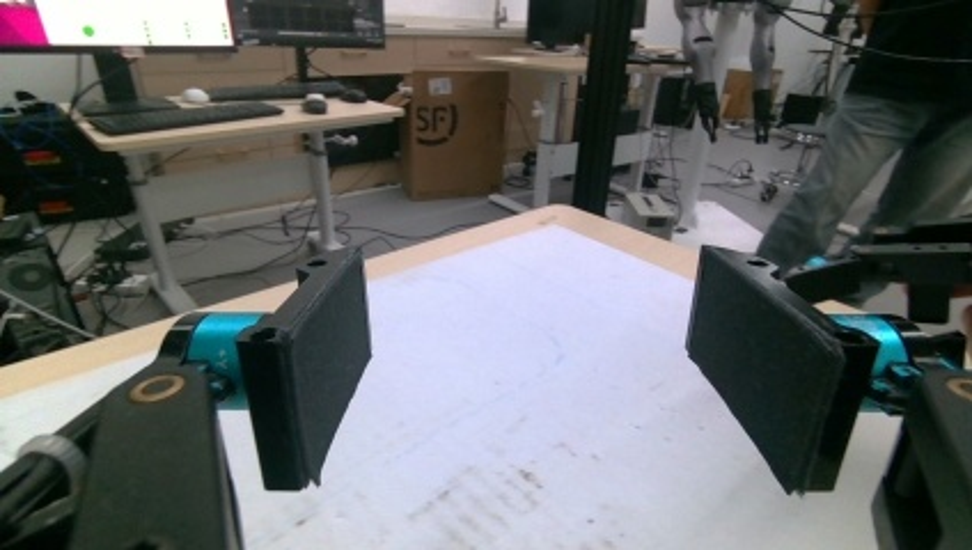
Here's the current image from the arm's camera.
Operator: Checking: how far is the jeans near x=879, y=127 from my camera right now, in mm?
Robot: 1214 millimeters
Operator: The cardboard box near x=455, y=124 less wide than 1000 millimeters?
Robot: yes
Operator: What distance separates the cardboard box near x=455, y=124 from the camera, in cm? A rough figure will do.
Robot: 261 centimeters
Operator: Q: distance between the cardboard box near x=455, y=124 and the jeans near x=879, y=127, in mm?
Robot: 1847 millimeters
